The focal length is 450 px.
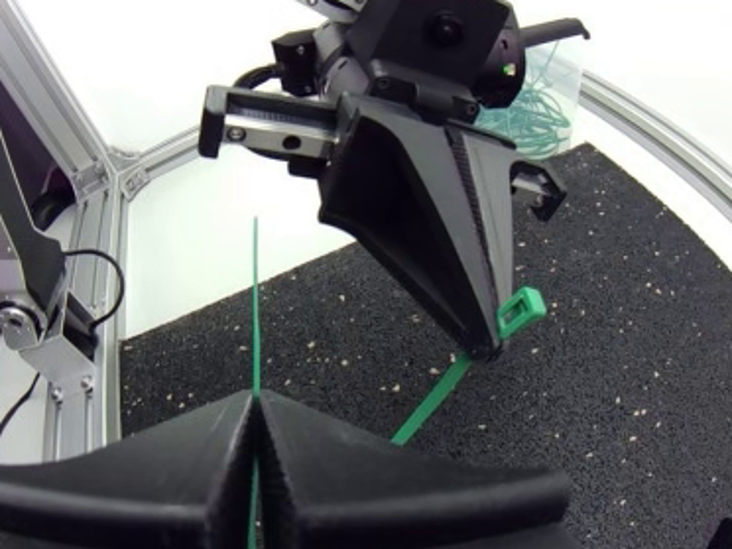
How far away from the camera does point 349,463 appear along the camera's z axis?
55 millimetres

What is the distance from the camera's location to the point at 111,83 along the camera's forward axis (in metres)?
0.57

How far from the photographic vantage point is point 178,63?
23.57 inches

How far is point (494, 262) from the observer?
0.13 metres

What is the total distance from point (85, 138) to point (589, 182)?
68.9 centimetres

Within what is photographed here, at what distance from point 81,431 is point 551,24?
56.8cm

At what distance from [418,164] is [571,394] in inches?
9.87

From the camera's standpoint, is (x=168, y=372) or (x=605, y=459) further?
(x=168, y=372)

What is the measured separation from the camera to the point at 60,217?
0.66m

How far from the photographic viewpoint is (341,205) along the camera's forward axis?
0.530ft

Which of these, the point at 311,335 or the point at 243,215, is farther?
the point at 243,215

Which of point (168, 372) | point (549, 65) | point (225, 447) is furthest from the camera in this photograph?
point (549, 65)

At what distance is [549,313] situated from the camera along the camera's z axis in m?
0.35

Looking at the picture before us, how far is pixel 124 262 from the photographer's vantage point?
20.49 inches

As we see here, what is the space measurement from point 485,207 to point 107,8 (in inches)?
25.61

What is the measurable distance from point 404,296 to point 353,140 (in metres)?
0.26

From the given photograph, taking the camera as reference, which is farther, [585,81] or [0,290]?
[585,81]

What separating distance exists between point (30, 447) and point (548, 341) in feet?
1.69

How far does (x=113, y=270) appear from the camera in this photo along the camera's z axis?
18.63 inches

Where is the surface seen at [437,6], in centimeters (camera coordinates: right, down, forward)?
(3.2, -9.7, 14.3)

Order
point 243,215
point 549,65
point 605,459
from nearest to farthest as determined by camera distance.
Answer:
point 605,459, point 549,65, point 243,215

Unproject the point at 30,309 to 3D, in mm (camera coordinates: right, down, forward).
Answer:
(-273, 29, 292)

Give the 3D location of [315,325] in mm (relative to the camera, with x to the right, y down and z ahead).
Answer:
(-44, 45, 390)
